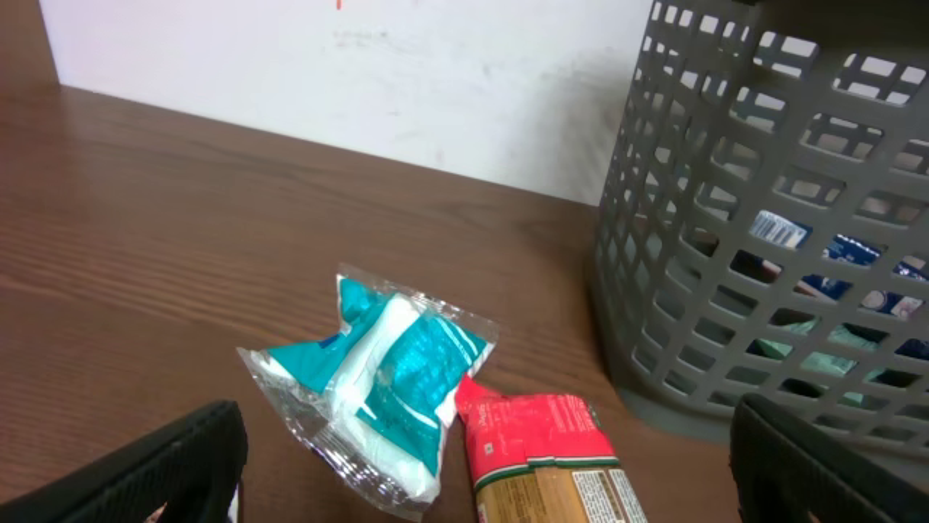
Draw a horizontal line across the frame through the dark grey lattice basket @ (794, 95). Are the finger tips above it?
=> No.
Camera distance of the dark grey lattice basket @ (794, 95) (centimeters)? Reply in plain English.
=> The depth of the dark grey lattice basket is 18.9 cm.
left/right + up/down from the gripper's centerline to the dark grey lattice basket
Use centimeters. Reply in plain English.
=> In the wrist camera view, aligning the jaws with the dark grey lattice basket takes a move of 13.3 cm right and 5.0 cm up.
